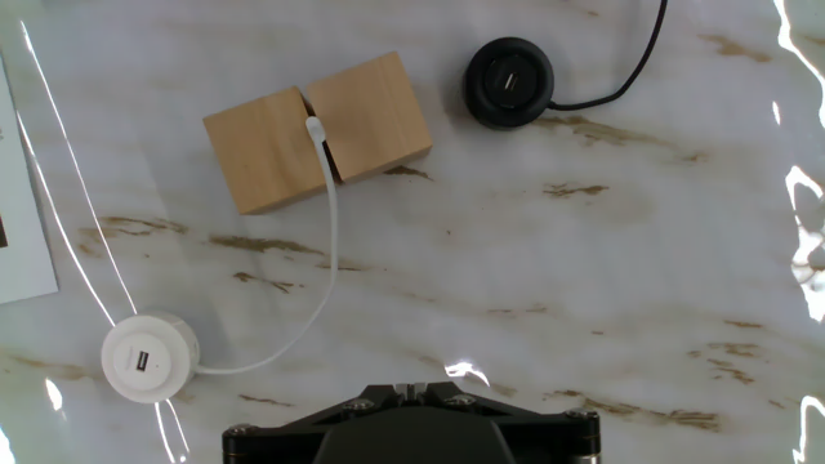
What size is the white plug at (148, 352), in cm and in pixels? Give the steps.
True size: about 5.7 cm
Edges: (137, 316), (164, 398)
Apparent size = sqrt((164 - 137)^2 + (398 - 316)^2) = 86 px
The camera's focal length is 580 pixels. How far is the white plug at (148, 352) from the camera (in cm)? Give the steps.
Depth = focal length * true size / apparent size = 580 * 5.7 / 86 = 38.4 cm
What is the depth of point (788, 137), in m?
0.42
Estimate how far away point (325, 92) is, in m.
0.35
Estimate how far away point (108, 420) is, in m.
0.41
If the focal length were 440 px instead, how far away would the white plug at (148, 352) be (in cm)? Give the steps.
Depth = focal length * true size / apparent size = 440 * 5.7 / 86 = 29.2 cm
